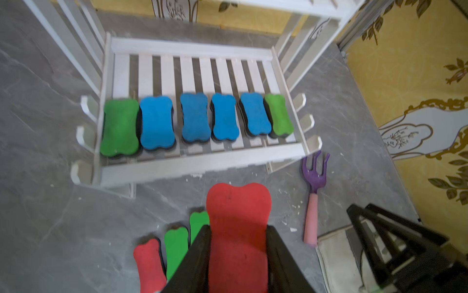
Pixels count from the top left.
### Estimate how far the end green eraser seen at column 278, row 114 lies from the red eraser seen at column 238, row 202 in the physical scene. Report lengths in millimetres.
I'd say 196 millimetres.

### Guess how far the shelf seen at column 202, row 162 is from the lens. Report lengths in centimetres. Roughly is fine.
About 21 centimetres.

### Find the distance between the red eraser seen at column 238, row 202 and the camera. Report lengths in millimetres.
93 millimetres from the camera.

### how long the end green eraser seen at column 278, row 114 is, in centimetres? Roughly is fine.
around 7 centimetres

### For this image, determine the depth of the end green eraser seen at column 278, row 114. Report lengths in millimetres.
About 261 millimetres.

